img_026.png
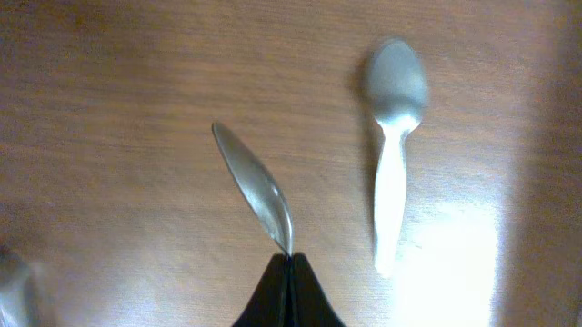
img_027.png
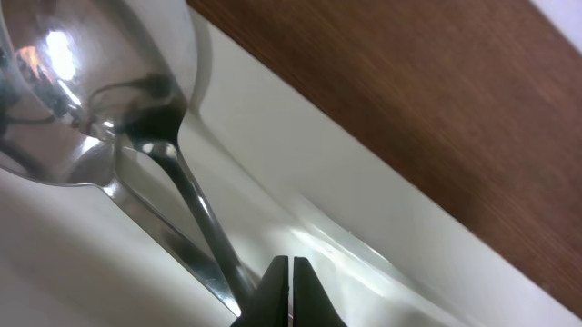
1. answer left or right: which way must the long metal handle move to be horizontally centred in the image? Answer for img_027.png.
right
